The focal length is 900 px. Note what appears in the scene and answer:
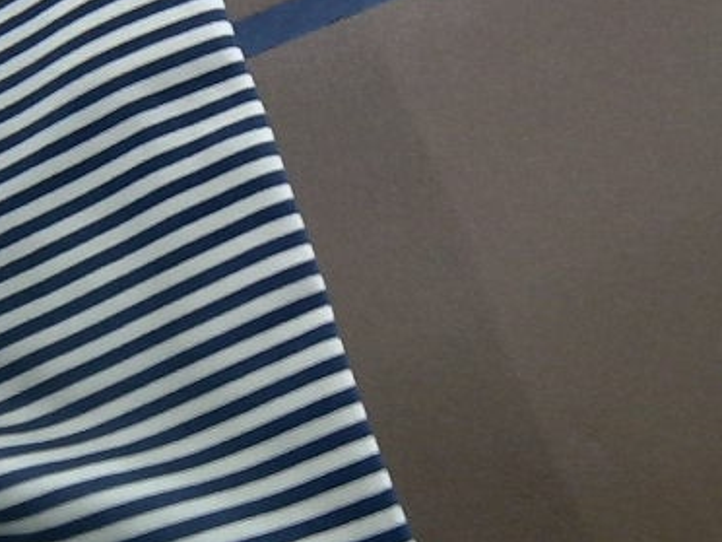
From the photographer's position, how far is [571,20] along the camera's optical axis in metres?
0.208

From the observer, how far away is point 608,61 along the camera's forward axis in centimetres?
20.6

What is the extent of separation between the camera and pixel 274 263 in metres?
0.186

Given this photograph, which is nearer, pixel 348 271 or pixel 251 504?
pixel 251 504

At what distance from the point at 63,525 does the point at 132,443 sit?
0.020m

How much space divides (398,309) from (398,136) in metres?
0.040

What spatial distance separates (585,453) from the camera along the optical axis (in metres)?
0.189

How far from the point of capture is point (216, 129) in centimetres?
19.2

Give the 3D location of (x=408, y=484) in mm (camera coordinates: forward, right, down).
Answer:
(188, 10, 44)

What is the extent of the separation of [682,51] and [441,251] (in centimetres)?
7.2

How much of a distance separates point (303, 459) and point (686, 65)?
0.122 m

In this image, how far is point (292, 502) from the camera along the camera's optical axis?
0.173m

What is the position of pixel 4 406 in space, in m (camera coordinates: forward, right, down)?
(0.183, -0.073, 0.028)

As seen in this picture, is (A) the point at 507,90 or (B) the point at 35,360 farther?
(A) the point at 507,90

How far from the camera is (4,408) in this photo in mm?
182

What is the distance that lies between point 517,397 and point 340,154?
0.216ft

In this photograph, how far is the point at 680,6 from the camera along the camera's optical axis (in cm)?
20.8

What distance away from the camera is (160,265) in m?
0.187

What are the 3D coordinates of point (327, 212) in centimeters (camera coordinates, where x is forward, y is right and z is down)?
(20.0, -0.8, -1.3)

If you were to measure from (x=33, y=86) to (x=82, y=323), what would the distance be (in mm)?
56

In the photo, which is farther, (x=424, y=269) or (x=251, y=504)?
(x=424, y=269)
